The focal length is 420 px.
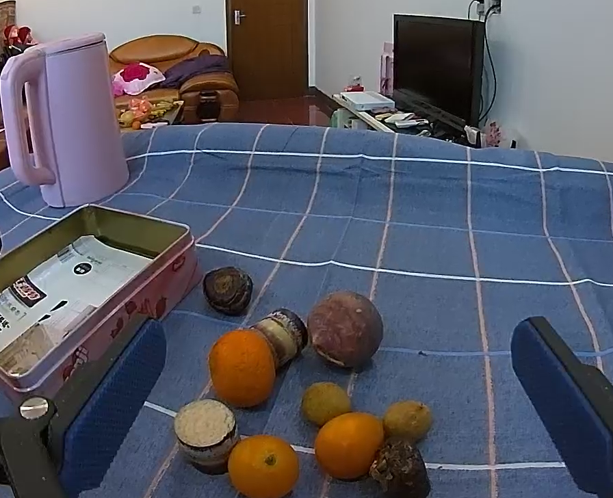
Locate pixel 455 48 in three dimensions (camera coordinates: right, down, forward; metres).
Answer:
(0.623, -0.836, 1.543)

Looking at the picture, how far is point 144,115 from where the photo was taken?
2.49 m

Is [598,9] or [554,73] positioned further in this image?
[554,73]

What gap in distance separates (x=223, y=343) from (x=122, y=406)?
15.9cm

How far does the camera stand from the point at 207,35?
3.84m

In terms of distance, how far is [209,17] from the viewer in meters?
3.75

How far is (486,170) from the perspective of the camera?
0.44m

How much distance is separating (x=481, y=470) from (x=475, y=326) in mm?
125

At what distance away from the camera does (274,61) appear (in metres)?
4.16

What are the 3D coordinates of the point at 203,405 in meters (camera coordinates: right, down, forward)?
(-0.057, 0.087, 0.216)

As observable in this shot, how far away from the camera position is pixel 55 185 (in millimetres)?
482

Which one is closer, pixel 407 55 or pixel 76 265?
pixel 76 265

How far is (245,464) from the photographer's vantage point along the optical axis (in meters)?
0.18

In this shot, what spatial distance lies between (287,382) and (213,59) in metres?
3.67

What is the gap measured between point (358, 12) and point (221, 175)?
2.93 m

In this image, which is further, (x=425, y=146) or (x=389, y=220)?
(x=425, y=146)

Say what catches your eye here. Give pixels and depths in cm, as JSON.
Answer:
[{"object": "big brownish round fruit", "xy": [346, 328], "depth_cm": 25.4}, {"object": "table", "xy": [536, 219], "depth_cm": 41.8}]

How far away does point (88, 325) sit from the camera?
0.25 m
